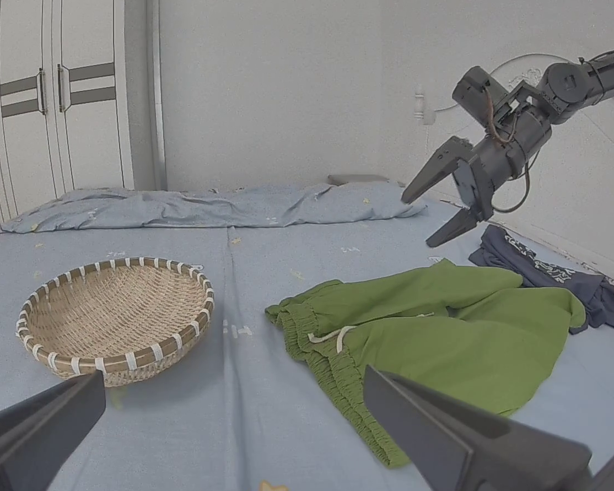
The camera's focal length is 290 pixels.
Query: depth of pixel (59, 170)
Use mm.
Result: 1046
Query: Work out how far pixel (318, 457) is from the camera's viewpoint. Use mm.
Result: 246
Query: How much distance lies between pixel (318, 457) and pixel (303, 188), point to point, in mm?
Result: 975
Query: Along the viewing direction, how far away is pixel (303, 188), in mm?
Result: 1122
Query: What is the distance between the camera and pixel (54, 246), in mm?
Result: 606
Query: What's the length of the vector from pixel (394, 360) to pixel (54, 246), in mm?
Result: 869
